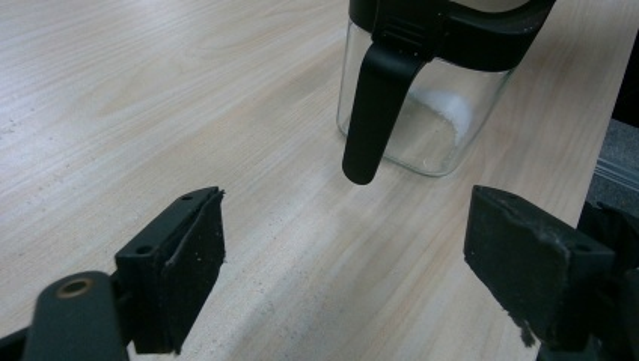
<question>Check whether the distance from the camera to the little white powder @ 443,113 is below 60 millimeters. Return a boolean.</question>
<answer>False</answer>
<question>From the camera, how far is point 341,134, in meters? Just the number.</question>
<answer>0.19</answer>
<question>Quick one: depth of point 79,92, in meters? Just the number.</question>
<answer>0.20</answer>
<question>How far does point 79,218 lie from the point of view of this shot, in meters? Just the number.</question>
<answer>0.15</answer>
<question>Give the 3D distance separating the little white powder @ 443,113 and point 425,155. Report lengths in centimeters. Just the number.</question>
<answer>3</answer>
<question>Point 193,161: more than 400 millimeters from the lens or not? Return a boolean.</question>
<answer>False</answer>
